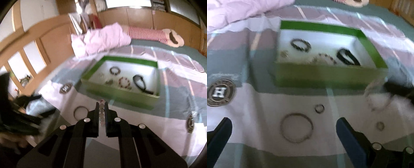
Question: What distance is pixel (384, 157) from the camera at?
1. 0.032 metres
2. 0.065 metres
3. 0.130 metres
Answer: 2

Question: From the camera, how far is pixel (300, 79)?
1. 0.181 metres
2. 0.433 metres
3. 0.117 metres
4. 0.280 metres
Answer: 4

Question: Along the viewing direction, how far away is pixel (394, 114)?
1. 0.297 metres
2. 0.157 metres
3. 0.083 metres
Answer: 1

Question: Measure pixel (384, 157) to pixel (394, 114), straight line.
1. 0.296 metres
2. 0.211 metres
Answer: 1

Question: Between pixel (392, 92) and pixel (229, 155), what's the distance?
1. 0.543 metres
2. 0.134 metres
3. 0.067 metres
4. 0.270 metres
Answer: 4

